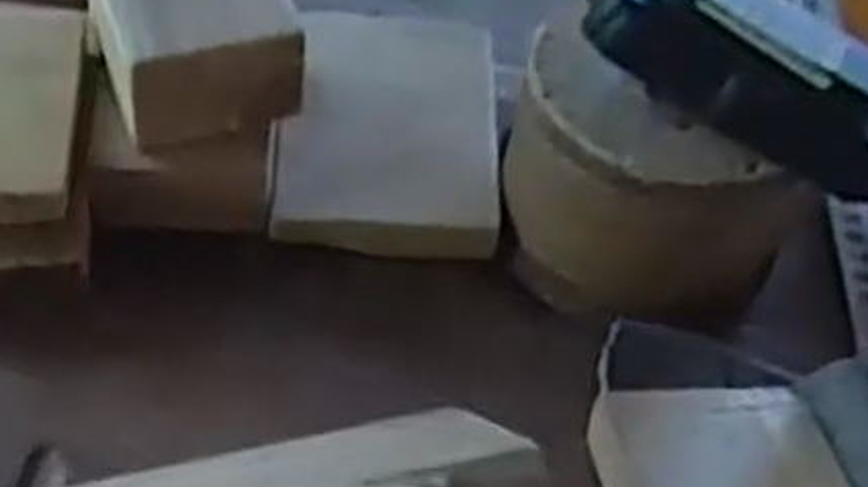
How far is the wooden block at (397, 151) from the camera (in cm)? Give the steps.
Opposite edges: (386, 16), (386, 257)
Actual size ≈ 9.3 cm
Size in pixels = 257 − 16 = 241 px
Focal length ≈ 1360 px
Distance from the camera = focal length × actual size ÷ size in pixels = 1360 × 9.3 ÷ 241 = 52.5 cm
